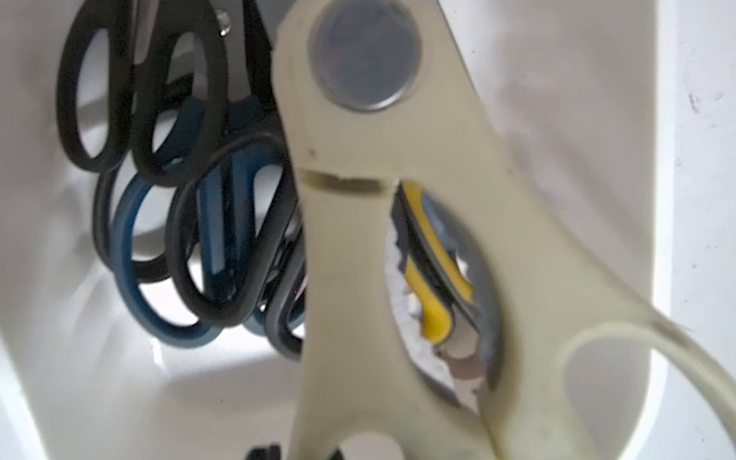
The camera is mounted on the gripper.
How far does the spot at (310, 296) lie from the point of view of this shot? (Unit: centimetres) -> 7.7 centimetres
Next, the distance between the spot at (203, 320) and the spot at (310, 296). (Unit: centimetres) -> 8.4 centimetres
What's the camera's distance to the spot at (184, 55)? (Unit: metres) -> 0.144 metres
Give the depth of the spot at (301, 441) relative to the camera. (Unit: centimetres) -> 8.1 centimetres
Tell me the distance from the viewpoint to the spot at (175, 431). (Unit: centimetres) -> 20.2 centimetres
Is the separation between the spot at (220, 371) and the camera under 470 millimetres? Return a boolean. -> true
